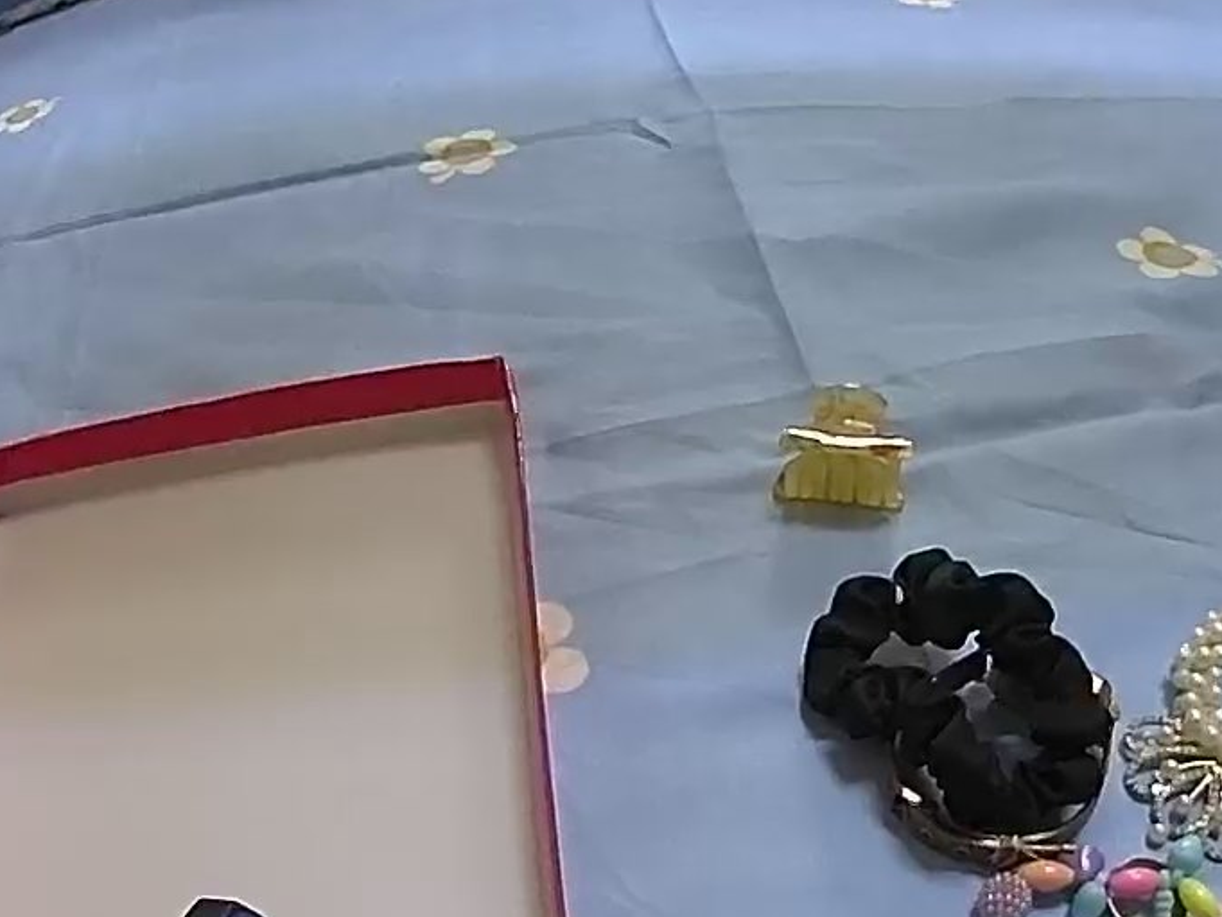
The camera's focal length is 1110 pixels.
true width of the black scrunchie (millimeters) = 58
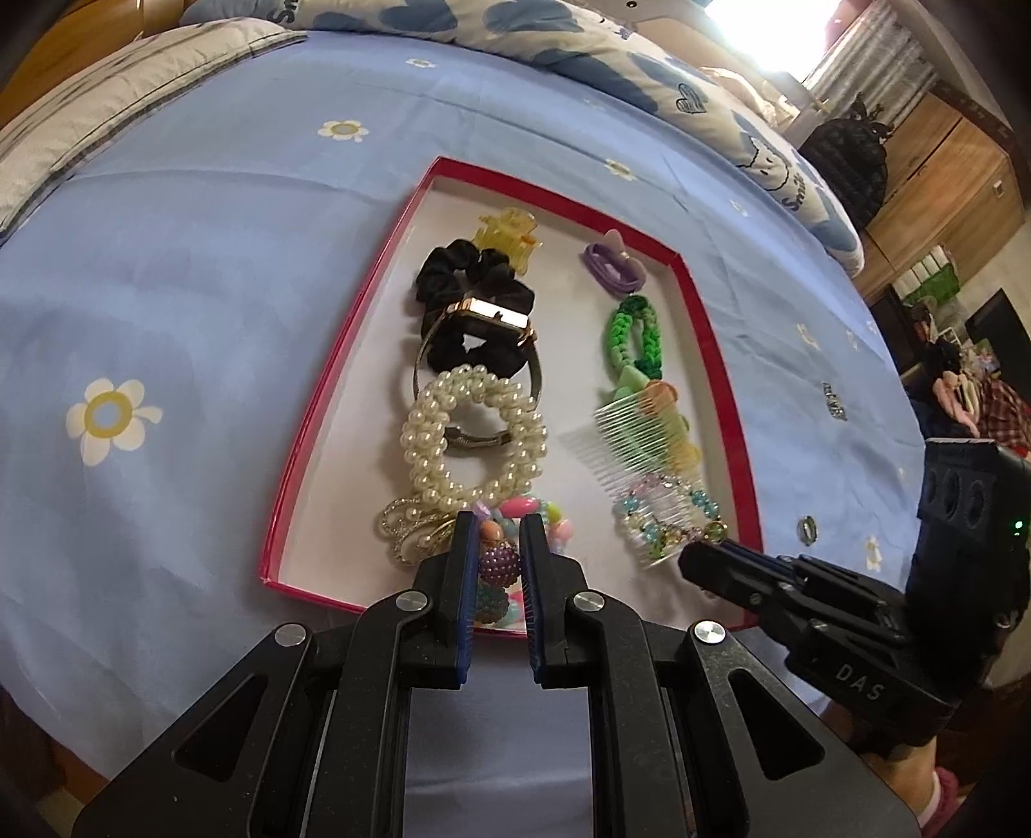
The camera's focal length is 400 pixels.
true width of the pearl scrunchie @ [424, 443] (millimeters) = 55
